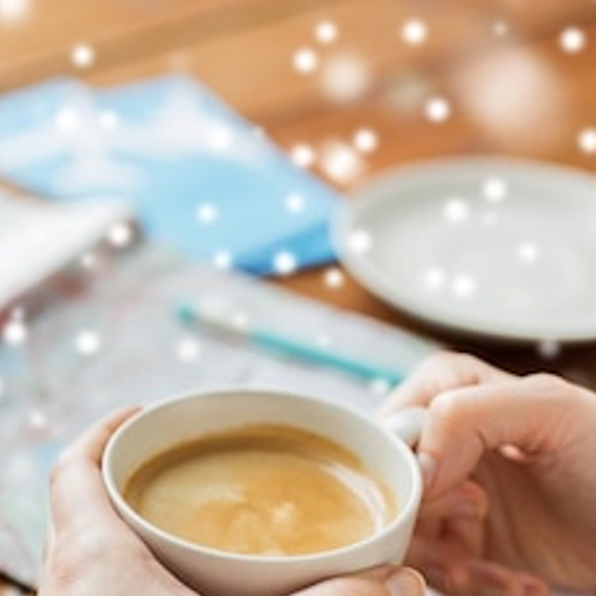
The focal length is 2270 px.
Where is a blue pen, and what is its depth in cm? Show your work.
Pixel: (283, 343)
Edges: (176, 309), (401, 380)
Apparent size = √((401 − 176)² + (380 − 309)²) = 236 px
True size ≈ 9.0 cm
Depth = focal length × true size / apparent size = 2270 × 9.0 / 236 = 86.6 cm
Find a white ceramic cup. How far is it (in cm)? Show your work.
Pixel: (273, 411)
Edges: (103, 477), (419, 492)
Apparent size = √((419 − 103)² + (492 − 477)²) = 316 px
True size ≈ 9.8 cm
Depth = focal length × true size / apparent size = 2270 × 9.8 / 316 = 70.4 cm
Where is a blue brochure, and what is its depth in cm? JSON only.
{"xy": [158, 165], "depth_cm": 98.2}
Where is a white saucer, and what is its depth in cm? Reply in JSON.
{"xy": [516, 249], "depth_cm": 92.6}
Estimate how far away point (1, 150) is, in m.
0.988
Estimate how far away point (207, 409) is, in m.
0.721
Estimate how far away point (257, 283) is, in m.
0.904
